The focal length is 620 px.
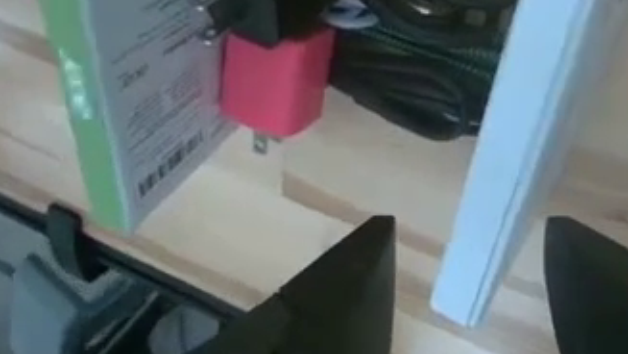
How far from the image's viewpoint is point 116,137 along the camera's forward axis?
0.660 ft

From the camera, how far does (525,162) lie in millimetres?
154

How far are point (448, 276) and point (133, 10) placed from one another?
121 mm

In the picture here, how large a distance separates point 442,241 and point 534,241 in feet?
0.149

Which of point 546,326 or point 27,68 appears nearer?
point 546,326

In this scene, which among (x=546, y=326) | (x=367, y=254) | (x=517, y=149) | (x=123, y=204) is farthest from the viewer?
(x=546, y=326)

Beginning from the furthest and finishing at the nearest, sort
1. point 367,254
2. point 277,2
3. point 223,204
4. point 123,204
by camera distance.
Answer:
point 223,204 > point 123,204 > point 277,2 > point 367,254

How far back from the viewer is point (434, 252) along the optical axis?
0.986ft

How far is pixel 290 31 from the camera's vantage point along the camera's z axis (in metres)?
0.208

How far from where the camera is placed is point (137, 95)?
20.2 centimetres

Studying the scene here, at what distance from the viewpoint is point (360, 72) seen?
0.244m

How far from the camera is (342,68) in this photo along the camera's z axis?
0.248 metres

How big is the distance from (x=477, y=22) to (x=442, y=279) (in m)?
0.091

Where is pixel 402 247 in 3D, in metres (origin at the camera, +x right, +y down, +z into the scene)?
(0.045, 0.035, 0.311)

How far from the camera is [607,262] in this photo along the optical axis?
8.1 cm

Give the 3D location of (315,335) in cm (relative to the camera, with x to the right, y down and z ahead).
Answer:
(0.0, 1.6, 6.6)

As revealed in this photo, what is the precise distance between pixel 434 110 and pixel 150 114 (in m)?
0.101

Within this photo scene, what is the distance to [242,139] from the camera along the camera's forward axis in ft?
1.091

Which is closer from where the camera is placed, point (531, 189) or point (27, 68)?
point (531, 189)

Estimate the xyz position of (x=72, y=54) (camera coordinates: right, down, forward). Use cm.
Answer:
(-6.6, -3.4, 18.4)

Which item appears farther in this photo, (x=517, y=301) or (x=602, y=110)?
(x=517, y=301)

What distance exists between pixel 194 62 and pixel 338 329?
6.80 inches

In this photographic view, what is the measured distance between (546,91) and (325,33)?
0.108 metres
